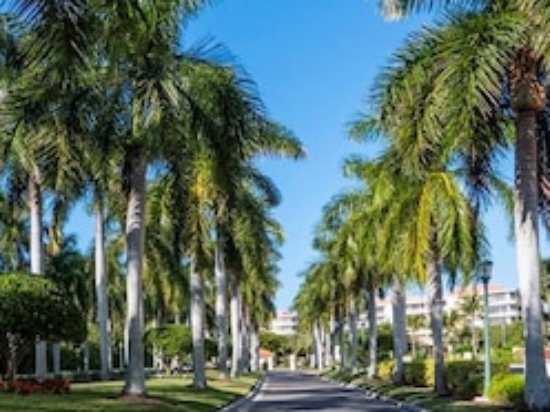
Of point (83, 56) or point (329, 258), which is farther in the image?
point (329, 258)

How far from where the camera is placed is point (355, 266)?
42440 millimetres

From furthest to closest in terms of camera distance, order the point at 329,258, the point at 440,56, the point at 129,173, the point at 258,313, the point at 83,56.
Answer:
the point at 258,313, the point at 329,258, the point at 129,173, the point at 440,56, the point at 83,56

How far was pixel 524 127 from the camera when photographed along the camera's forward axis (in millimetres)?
18144

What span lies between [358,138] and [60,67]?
1987 cm

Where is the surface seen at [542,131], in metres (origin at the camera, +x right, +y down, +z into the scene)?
(5.70, -1.56, 19.75)

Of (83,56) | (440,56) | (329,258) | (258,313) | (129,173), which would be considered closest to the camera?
(83,56)

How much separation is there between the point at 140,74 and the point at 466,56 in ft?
26.7

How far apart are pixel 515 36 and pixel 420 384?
71.3 feet

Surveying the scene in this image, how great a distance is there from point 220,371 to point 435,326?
101 feet

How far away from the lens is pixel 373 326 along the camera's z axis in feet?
151

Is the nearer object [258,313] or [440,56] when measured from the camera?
[440,56]

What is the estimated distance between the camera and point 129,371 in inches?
868

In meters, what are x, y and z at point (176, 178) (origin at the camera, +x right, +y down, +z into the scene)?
(-2.78, -0.76, 25.46)

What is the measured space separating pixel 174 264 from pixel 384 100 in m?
24.7

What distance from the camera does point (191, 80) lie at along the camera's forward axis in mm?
22597

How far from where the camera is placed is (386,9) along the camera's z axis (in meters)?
18.2

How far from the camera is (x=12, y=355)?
988 inches

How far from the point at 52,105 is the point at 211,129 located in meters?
3.87

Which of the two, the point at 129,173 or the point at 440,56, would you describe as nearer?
the point at 440,56

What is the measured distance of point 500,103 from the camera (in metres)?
18.0

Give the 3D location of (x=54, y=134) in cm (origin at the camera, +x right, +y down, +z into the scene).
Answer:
(-533, -172, 2191)

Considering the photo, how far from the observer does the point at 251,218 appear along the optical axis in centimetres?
3746
